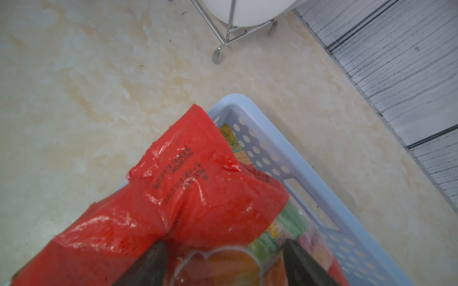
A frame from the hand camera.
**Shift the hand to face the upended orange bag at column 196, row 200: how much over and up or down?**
1.5 cm to the left / 3.4 cm up

